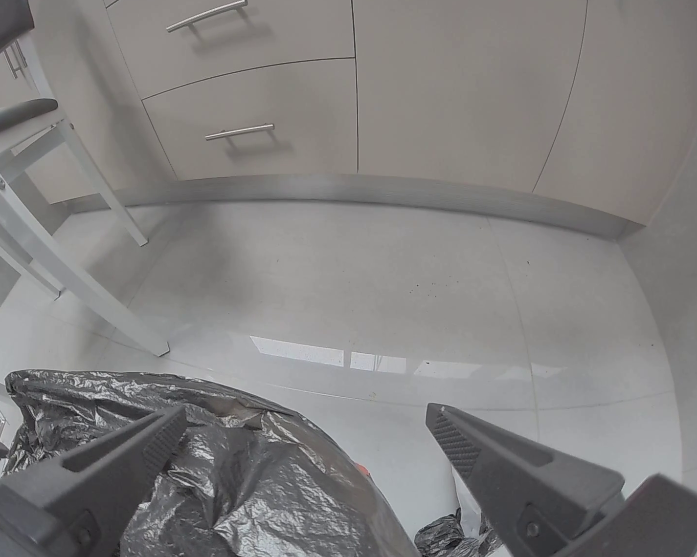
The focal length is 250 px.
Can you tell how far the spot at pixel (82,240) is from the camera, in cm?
58.6 cm
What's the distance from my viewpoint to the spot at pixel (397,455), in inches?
11.9 in
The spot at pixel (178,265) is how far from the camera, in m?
0.509 m
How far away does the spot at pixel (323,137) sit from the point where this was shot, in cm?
45.3 cm
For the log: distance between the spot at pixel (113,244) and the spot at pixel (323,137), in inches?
27.2 in
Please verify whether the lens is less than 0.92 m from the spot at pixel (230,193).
yes
